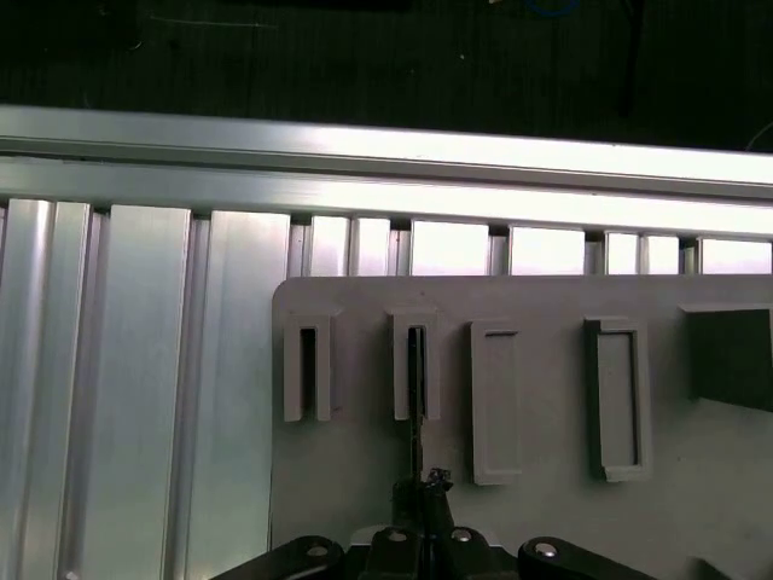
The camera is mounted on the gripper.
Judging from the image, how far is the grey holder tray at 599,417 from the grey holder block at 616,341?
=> 29 mm.
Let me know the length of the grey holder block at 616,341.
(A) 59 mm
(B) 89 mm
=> A
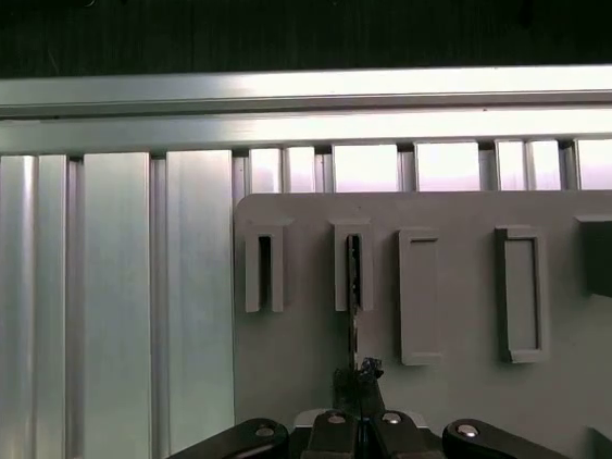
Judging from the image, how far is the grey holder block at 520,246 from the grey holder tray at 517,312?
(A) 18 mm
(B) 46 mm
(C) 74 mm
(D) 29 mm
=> D
